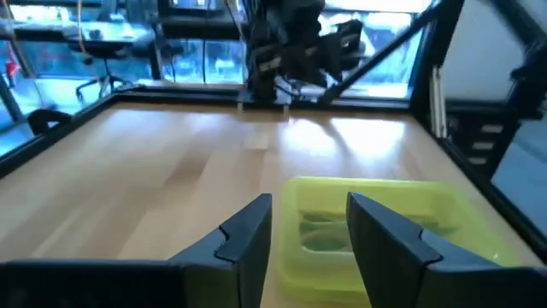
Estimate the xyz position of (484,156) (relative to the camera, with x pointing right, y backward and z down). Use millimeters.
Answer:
(525, -691, -4)

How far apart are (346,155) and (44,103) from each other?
361.1 centimetres

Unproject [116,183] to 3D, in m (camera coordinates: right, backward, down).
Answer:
(-0.238, -0.412, 0.038)

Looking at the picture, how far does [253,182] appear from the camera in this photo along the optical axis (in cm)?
42.2

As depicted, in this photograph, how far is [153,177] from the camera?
42.7 cm

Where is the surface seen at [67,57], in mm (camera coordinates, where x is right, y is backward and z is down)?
(-2377, -3130, -1144)

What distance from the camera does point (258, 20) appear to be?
1.705ft

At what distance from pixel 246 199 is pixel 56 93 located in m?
3.867

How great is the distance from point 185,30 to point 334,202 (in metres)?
0.861

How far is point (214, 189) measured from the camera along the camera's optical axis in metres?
0.405

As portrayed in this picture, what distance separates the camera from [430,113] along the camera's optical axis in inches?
24.27

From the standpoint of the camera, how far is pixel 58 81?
3.491m

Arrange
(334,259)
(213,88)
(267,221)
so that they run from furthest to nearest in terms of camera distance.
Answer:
(213,88) → (334,259) → (267,221)

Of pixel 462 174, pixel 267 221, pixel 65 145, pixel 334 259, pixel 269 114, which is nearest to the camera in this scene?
pixel 267 221

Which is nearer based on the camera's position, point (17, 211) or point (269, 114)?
point (17, 211)

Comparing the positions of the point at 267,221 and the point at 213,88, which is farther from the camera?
the point at 213,88

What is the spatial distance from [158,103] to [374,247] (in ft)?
2.307

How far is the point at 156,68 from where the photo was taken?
2.212 meters

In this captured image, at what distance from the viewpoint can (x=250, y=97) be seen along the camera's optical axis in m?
0.672

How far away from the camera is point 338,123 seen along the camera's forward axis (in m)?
0.609

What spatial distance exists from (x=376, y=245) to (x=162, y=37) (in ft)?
3.643

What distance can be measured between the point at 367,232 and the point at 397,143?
50.4 cm

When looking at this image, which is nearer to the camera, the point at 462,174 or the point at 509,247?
the point at 509,247
